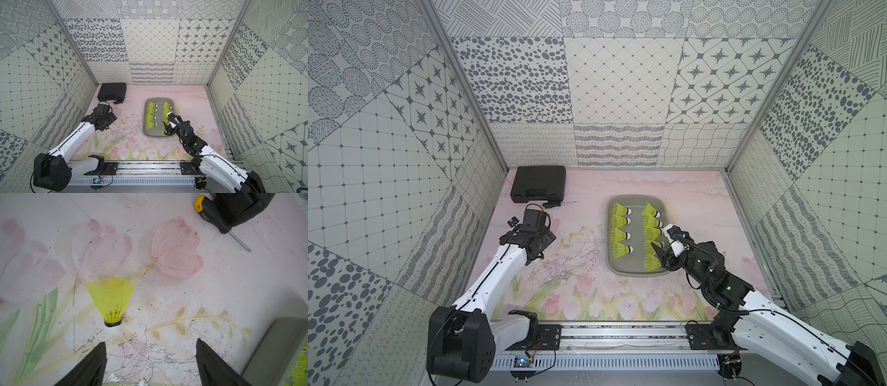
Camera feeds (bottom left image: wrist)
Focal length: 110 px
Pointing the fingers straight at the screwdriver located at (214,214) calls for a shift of 0.12 metres right and 0.11 metres up.
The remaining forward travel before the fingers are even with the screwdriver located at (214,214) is 0.17 metres.
